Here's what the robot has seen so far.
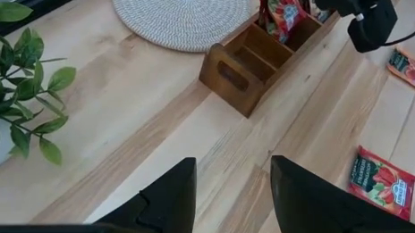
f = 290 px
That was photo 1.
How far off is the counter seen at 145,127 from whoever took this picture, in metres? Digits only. 0.312
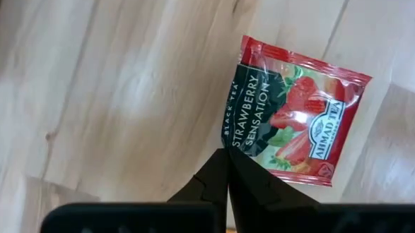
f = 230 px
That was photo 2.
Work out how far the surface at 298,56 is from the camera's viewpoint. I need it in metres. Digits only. 0.117
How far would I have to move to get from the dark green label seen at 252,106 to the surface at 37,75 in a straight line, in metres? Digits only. 0.111
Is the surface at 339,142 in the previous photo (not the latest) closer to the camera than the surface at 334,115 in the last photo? No
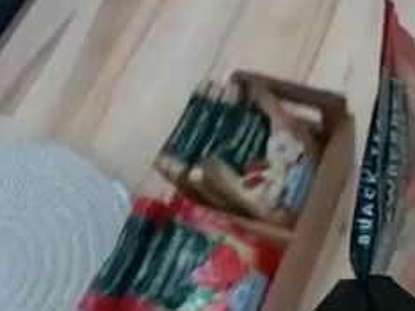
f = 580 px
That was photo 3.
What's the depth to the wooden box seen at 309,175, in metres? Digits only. 0.324
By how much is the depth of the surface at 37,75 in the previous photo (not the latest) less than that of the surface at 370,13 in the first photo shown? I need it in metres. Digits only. 0.153
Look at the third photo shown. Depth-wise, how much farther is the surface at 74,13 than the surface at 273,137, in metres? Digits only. 0.174
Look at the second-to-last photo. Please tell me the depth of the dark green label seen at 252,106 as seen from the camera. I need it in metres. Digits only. 0.117
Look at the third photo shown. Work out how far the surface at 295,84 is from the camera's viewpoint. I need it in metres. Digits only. 0.322
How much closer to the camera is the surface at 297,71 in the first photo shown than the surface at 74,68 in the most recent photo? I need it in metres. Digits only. 0.060
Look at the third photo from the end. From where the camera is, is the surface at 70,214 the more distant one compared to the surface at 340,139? No
